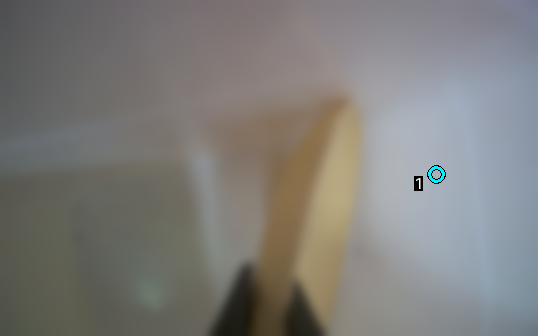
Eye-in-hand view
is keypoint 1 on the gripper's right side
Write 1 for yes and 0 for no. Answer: 1
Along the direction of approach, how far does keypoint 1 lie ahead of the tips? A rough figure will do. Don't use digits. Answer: ten centimetres
